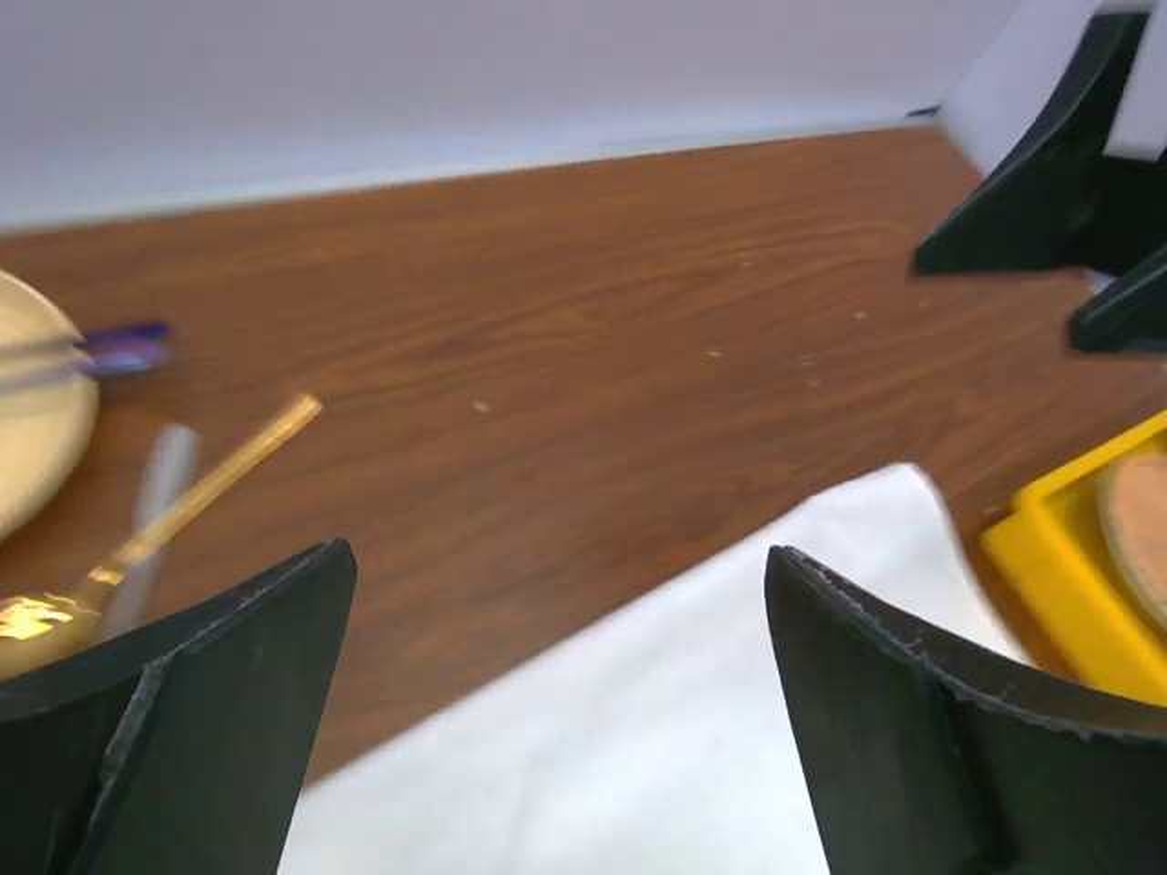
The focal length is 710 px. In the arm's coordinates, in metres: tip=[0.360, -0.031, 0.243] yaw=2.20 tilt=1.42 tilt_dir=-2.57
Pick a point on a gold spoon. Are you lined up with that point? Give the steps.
Gold spoon: at (46, 627)
Where the gripper would land if it went straight down: (414, 746)
Offset right in the picture ≈ -0.164 m
Offset up in the picture ≈ 0.039 m
Picture right, in the arm's axes = (cos(yaw), sin(yaw)) = (cos(2.20), sin(2.20)) = (-0.589, 0.808)
Picture up, in the arm's axes = (-sin(yaw), cos(yaw)) = (-0.808, -0.589)
Move = offset right * picture right + offset up * picture up = -0.164 * (-0.589, 0.808) + 0.039 * (-0.808, -0.589) = (0.065, -0.155) m
Goal = tip + move = (0.360, -0.031) + (0.065, -0.155) = (0.425, -0.186) m
Length of the move = sqrt(0.065^2 + (-0.155)^2) = 0.168 m
Lined up (within 0.02 m)? 0.168 >= 0.02, so no
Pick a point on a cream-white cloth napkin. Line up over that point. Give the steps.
Cream-white cloth napkin: at (633, 751)
Where the gripper would land if it went straight down: (414, 746)
Offset right in the picture ≈ 0.113 m
Offset up in the picture ≈ 0.003 m
Picture right, in the arm's axes = (cos(yaw), sin(yaw)) = (cos(2.20), sin(2.20)) = (-0.589, 0.808)
Picture up, in the arm's axes = (-sin(yaw), cos(yaw)) = (-0.808, -0.589)
Move = offset right * picture right + offset up * picture up = 0.113 * (-0.589, 0.808) + 0.003 * (-0.808, -0.589) = (-0.069, 0.090) m
Goal = tip + move = (0.360, -0.031) + (-0.069, 0.090) = (0.291, 0.059) m
Length of the move = sqrt((-0.069)^2 + 0.090^2) = 0.113 m
Lined up to begin with (within 0.02 m)? 0.113 >= 0.02, so no
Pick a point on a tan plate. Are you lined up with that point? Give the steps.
Tan plate: at (46, 423)
Where the gripper would land if it went straight down: (414, 746)
Offset right in the picture ≈ -0.198 m
Offset up in the picture ≈ 0.136 m
Picture right, in the arm's axes = (cos(yaw), sin(yaw)) = (cos(2.20), sin(2.20)) = (-0.589, 0.808)
Picture up, in the arm's axes = (-sin(yaw), cos(yaw)) = (-0.808, -0.589)
Move = offset right * picture right + offset up * picture up = -0.198 * (-0.589, 0.808) + 0.136 * (-0.808, -0.589) = (0.007, -0.240) m
Goal = tip + move = (0.360, -0.031) + (0.007, -0.240) = (0.367, -0.271) m
Length of the move = sqrt(0.007^2 + (-0.240)^2) = 0.240 m
Lined up (within 0.02 m)? 0.240 >= 0.02, so no
